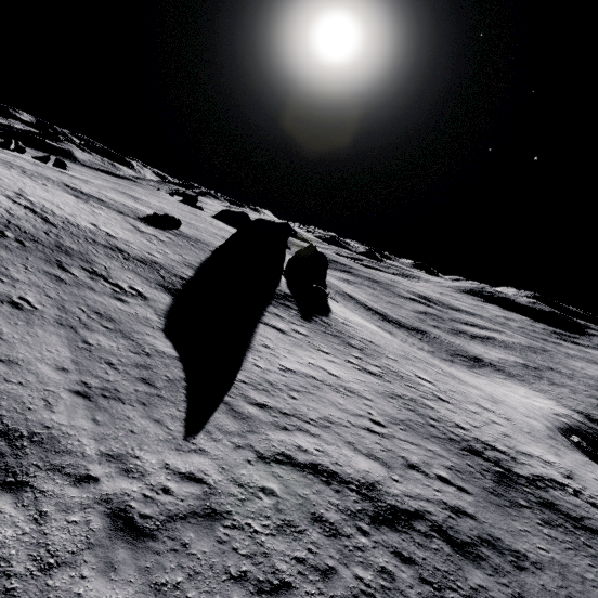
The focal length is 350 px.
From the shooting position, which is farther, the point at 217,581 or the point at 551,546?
the point at 551,546

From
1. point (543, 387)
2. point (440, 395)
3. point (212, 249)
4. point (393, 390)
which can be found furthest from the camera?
point (543, 387)

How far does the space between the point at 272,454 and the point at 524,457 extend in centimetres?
1537

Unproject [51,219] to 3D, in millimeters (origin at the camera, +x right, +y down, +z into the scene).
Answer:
(-15536, -4963, 21673)

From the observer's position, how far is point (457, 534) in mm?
10709

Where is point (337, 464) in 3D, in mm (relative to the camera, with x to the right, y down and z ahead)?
(1298, 5606, 11709)

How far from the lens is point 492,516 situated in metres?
12.4

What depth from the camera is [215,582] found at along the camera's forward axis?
21.9 ft

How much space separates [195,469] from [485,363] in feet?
264

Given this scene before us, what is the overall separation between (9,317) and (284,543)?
435 inches

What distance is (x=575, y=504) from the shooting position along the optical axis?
15781mm

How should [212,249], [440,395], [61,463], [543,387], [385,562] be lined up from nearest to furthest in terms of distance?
[61,463], [385,562], [440,395], [212,249], [543,387]

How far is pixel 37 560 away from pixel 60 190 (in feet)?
113

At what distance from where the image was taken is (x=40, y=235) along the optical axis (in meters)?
18.4

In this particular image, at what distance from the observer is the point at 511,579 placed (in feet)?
32.4

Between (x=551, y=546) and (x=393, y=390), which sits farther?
(x=393, y=390)

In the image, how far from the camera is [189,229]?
147 ft

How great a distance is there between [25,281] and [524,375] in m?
88.4

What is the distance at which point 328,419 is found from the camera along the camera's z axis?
46.9 feet

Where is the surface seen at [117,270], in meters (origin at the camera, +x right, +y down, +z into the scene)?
(-10.24, -1.59, 19.50)

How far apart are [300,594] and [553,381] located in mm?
91902

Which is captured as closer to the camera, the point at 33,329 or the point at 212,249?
the point at 33,329

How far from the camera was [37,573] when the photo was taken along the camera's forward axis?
5712 millimetres
